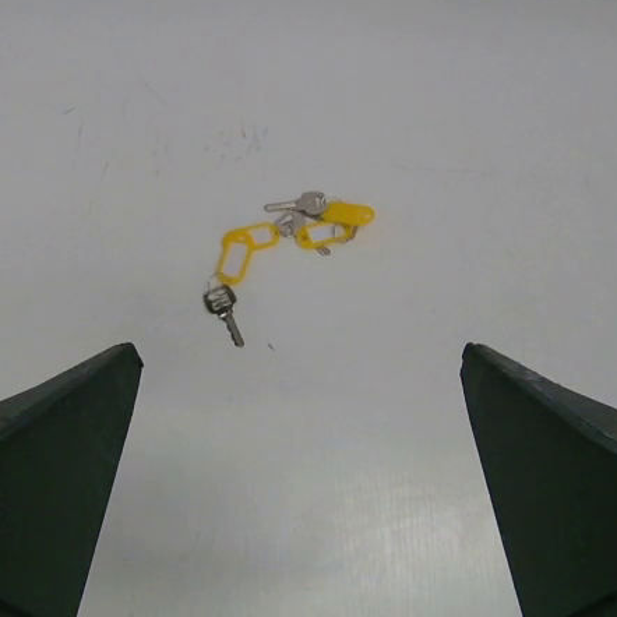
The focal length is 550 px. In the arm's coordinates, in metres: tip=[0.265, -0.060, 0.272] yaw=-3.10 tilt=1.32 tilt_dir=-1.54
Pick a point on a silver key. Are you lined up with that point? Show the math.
Silver key: pixel (219, 299)
Going straight down, the gripper lands at: (278, 469)
Error right in the image ≈ -0.050 m
Error up in the image ≈ 0.127 m
Image right, in the arm's axes = (cos(yaw), sin(yaw)) = (cos(-3.10), sin(-3.10)) = (-0.999, -0.042)
Image up, in the arm's axes = (-sin(yaw), cos(yaw)) = (0.042, -0.999)
Move = error right × image right + error up × image up = -0.050 × (-0.999, -0.042) + 0.127 × (0.042, -0.999) = (0.055, -0.125) m
New position = tip + move = (0.265, -0.060) + (0.055, -0.125) = (0.320, -0.185) m
Distance to move = √(0.055² + (-0.125)²) = 0.137 m
Lined up (within 0.02 m)? 0.137 ≥ 0.02, so no
